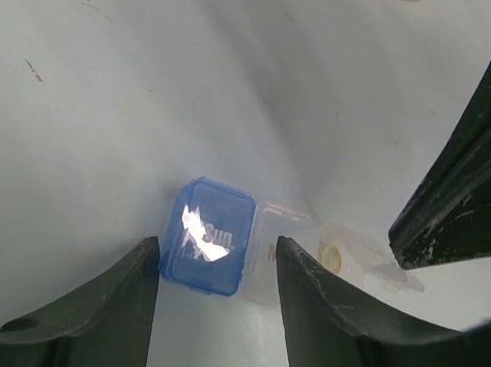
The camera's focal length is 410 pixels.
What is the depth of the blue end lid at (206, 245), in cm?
14.6
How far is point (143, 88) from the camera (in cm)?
16.5
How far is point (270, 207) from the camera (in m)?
0.177
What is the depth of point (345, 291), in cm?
9.3
